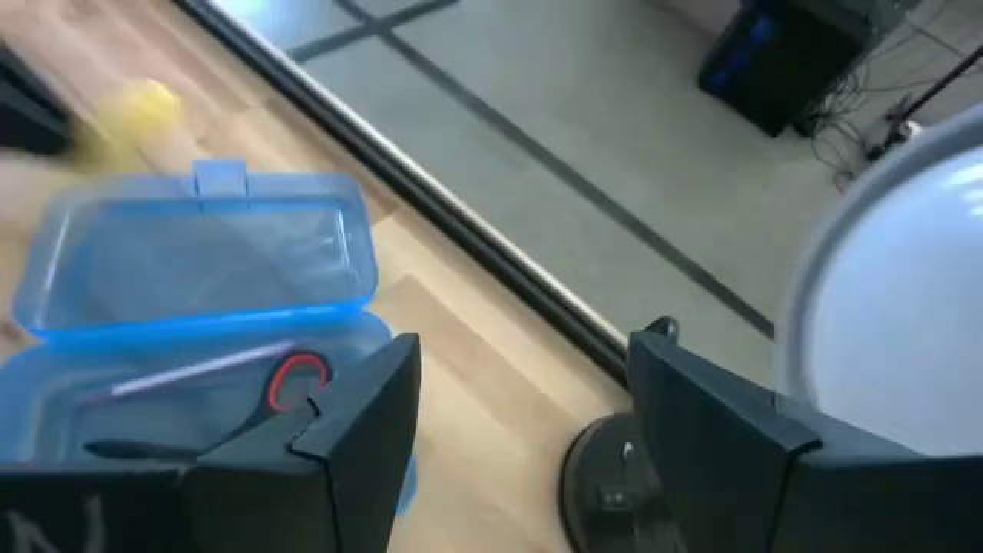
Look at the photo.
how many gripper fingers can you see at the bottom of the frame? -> Two
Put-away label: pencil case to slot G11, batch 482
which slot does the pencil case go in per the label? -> Slot G11
How far would the fingers have to move in a straight line to touch the pink pen at (192, 369) (centimeters)? Round it. Write numbers in words. -> thirty centimetres
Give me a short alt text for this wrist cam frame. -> A gripper hovers over a wooden tabletop with an open blue plastic case holding scissors.
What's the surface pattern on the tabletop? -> It has a light wood grain made up of joined strips or planks.
